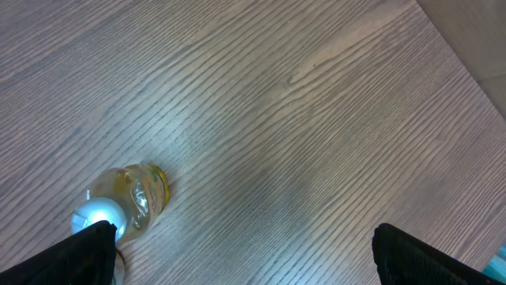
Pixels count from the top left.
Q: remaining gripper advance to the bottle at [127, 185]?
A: About 10.5 cm.
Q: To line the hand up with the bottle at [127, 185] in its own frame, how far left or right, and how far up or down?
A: 10.3 cm left, then 5.0 cm down.
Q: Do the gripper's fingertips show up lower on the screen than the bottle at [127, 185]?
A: Yes.
